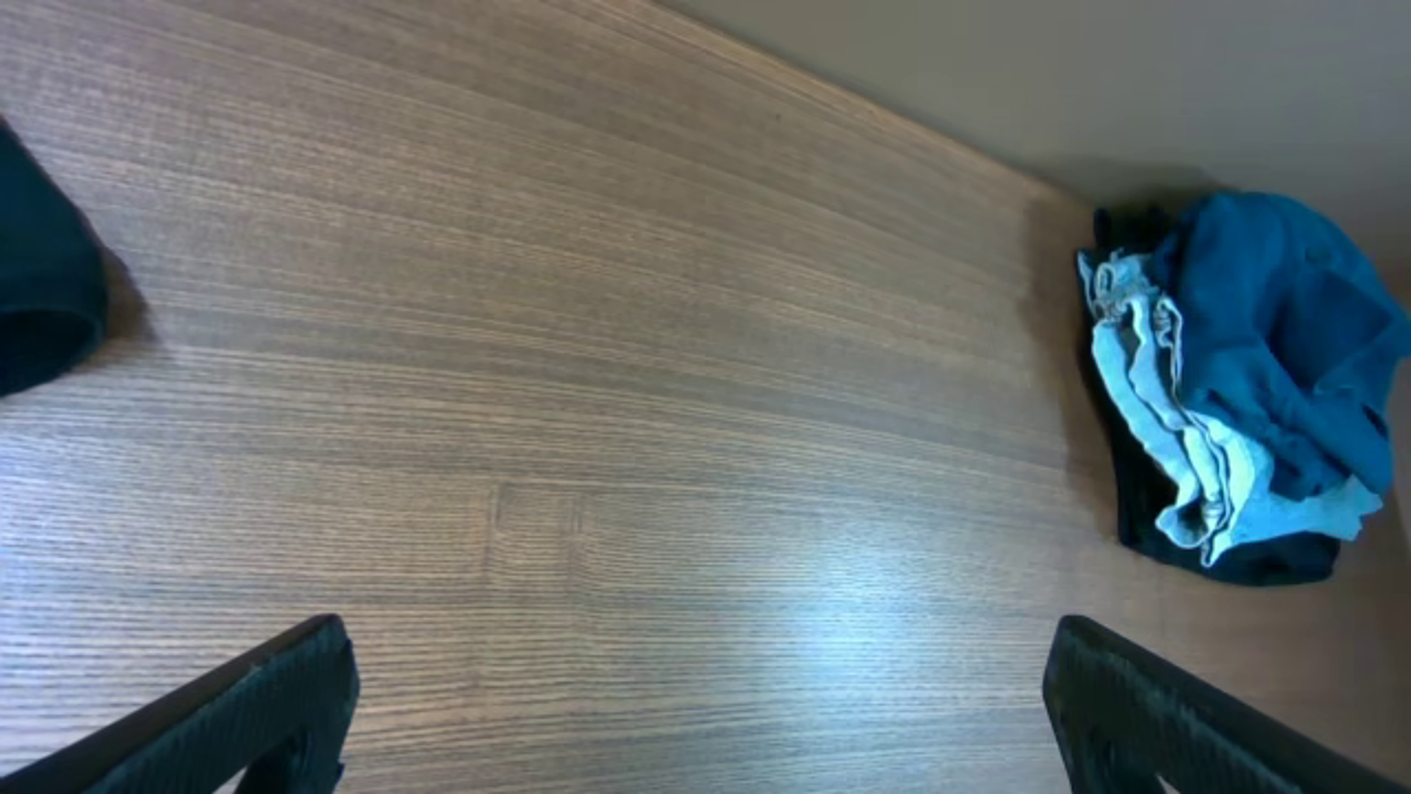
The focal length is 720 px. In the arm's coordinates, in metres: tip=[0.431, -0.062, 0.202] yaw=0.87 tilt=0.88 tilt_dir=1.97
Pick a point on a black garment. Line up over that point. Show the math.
Black garment: at (51, 256)
Spot straight below the gripper: (438, 627)
Offset right in the image ~ -0.136 m
Offset up in the image ~ 0.114 m
Image right, in the arm's axes = (cos(yaw), sin(yaw)) = (cos(0.87), sin(0.87)) = (0.645, 0.764)
Image up, in the arm's axes = (-sin(yaw), cos(yaw)) = (-0.764, 0.645)
Move = offset right * image right + offset up * image up = -0.136 * (0.645, 0.764) + 0.114 * (-0.764, 0.645) = (-0.175, -0.030) m
Target = tip + move = (0.431, -0.062) + (-0.175, -0.030) = (0.256, -0.092) m
Distance to move = sqrt((-0.175)**2 + (-0.030)**2) = 0.178 m
Already lined up (within 0.02 m)? 0.178 >= 0.02, so no
